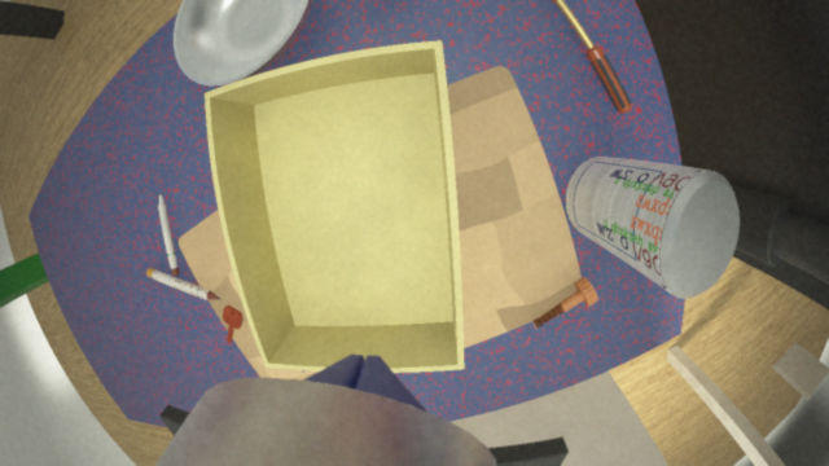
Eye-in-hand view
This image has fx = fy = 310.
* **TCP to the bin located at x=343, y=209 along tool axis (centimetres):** 13
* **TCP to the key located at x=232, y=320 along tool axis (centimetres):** 13
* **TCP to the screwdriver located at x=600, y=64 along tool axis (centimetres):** 12
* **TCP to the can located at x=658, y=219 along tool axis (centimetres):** 2
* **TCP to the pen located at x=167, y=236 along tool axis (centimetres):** 14
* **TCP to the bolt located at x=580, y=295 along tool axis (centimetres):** 11
